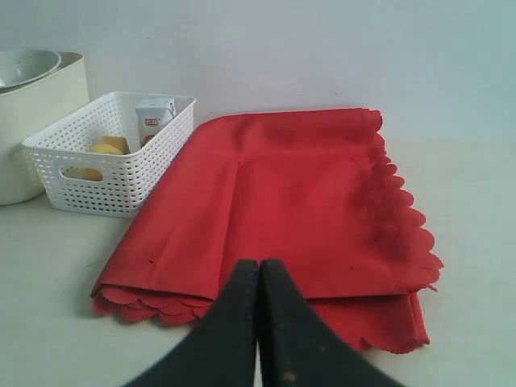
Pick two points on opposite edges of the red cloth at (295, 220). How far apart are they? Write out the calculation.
Actual span ≈ 30.9 cm
Edges: (147, 202), (432, 237)
Span in pixels = √((432 − 147)² + (237 − 202)²) = 287 px
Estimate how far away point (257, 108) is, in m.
0.67
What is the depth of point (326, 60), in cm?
62.0
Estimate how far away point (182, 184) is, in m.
0.49
